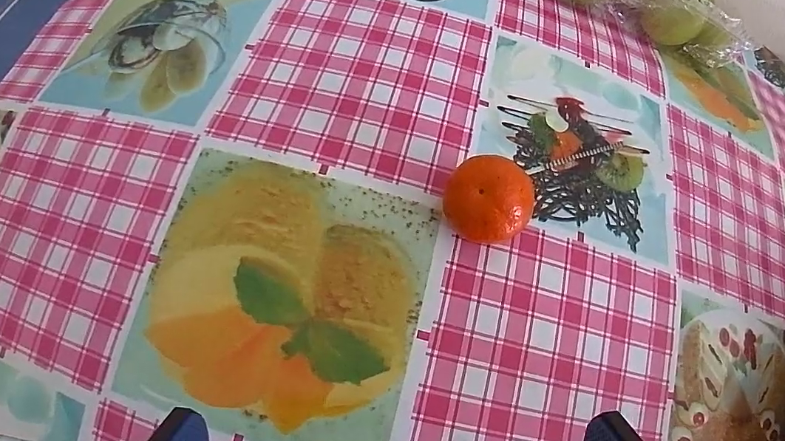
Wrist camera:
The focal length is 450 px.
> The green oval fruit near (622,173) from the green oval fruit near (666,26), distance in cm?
14.2
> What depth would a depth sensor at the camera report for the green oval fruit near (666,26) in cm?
24.3
